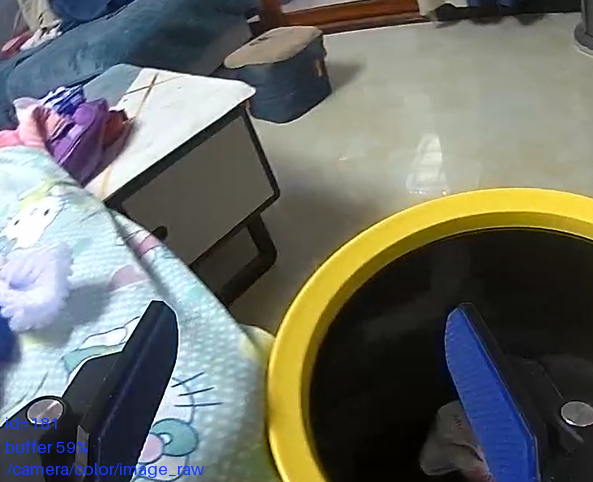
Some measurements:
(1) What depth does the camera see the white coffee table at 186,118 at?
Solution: 0.879 meters
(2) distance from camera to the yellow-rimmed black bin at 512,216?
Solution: 0.325 meters
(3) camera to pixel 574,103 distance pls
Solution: 1.244 meters
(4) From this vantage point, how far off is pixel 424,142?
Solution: 1.336 meters
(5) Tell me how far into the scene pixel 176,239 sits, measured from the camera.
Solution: 0.930 meters
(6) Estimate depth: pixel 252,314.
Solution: 1.067 meters
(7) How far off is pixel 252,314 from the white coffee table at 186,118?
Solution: 0.435 meters
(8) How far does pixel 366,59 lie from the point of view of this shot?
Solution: 1.860 meters
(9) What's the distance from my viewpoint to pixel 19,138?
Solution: 0.762 meters
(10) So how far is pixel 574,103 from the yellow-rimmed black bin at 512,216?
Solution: 1.187 meters
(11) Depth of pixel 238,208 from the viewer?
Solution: 1.008 meters
